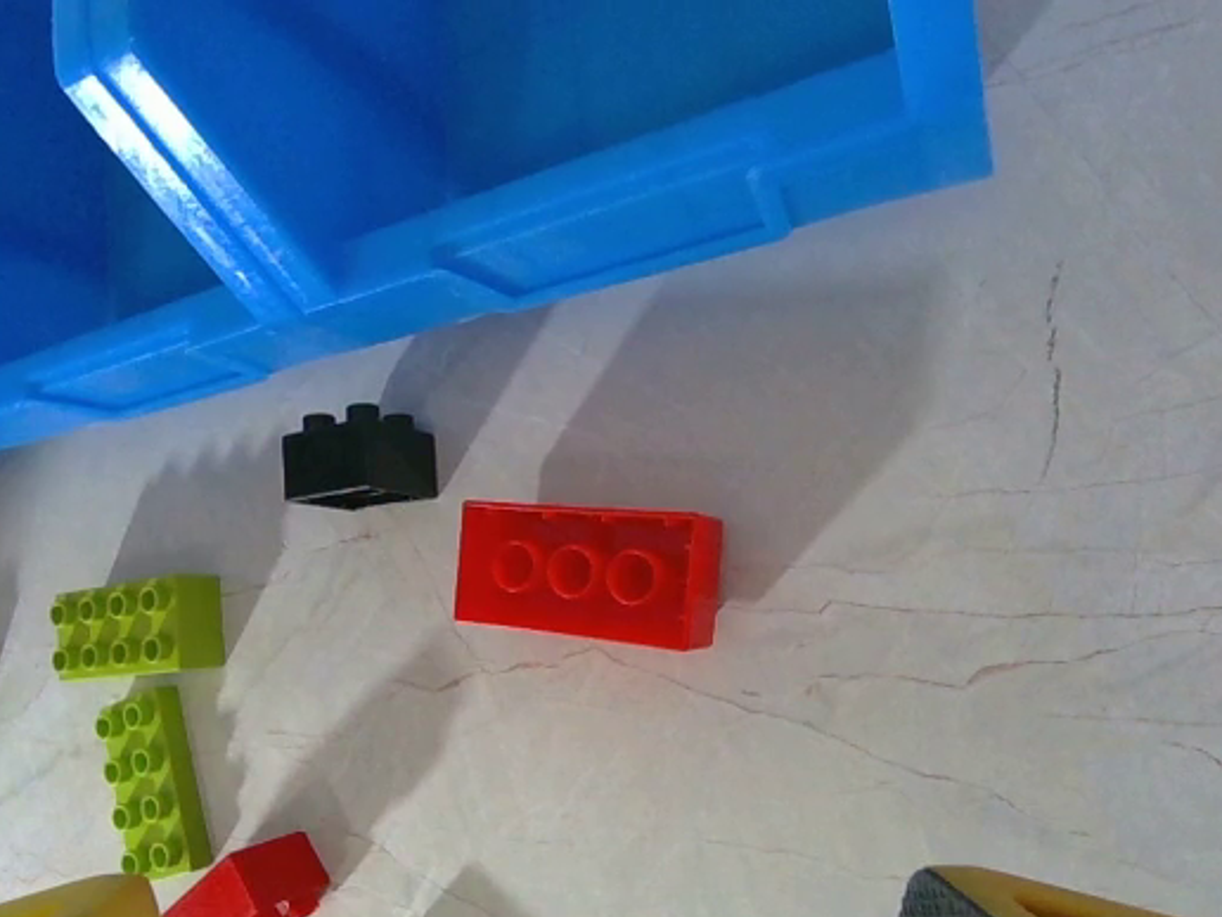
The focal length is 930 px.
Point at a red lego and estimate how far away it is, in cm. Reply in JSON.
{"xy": [609, 574], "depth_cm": 22.1}
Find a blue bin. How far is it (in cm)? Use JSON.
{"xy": [382, 167], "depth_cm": 24.4}
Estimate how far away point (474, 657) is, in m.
0.266
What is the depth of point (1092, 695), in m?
0.191
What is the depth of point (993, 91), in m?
0.204
